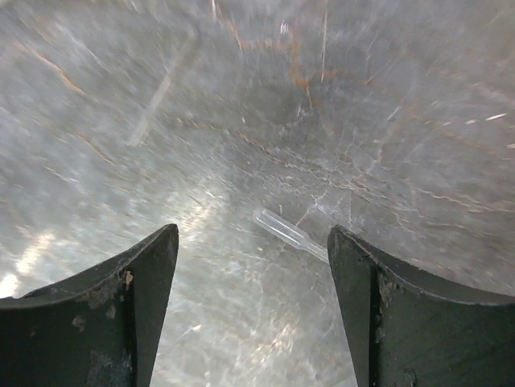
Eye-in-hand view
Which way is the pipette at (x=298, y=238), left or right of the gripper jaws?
right
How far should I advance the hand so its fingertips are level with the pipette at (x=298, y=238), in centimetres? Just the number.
2.7
